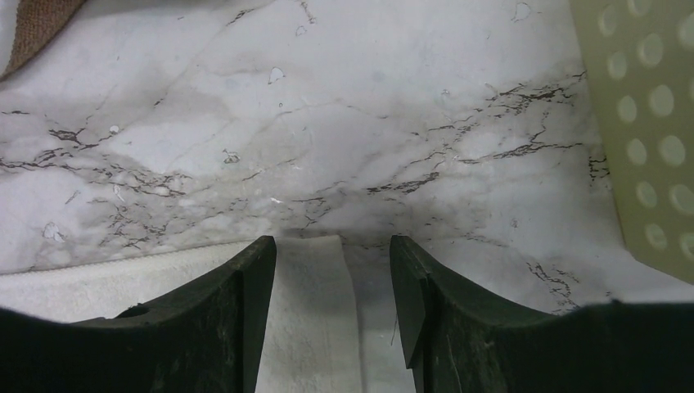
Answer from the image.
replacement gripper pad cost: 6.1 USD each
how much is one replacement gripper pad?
6.1 USD

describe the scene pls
The camera looks down at a white, marble-patterned surface with dark grey veins, with two black gripper fingers at the bottom. A white cloth lies at the bottom left, and part of an olive-green object with rows of round holes or dimples is on the right. A bit of brown and white material shows in the top left corner.

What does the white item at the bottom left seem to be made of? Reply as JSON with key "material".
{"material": "fabric"}

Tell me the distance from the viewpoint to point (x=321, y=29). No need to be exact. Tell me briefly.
6 inches or so.

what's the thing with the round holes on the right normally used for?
It looks like a plastic basket or bin, normally used for holding or carrying items.

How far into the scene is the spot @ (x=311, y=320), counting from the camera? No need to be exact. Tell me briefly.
The spot @ (x=311, y=320) sits about 6 inches away.

